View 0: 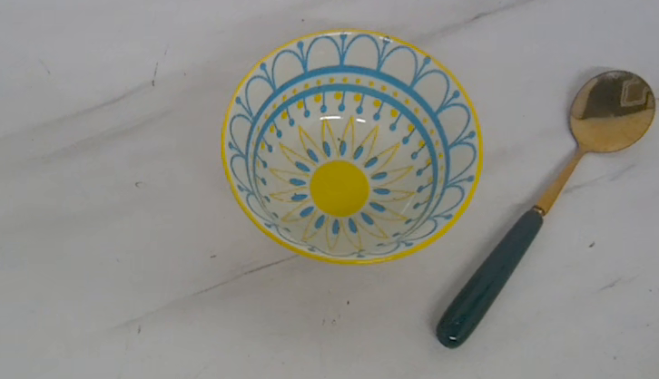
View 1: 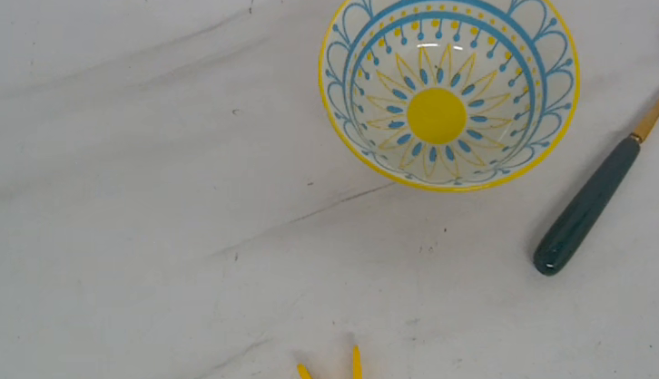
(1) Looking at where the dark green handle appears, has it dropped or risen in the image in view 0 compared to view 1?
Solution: Dropped.
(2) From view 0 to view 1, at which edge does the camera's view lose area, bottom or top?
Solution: Top.
